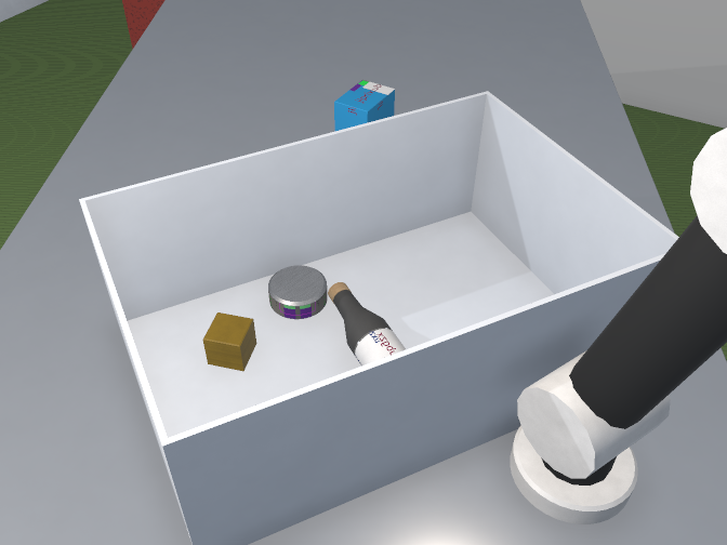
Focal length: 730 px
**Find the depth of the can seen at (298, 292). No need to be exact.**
approximately 103 cm

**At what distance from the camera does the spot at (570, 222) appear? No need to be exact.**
approximately 99 cm

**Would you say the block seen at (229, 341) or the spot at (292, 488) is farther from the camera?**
the block seen at (229, 341)

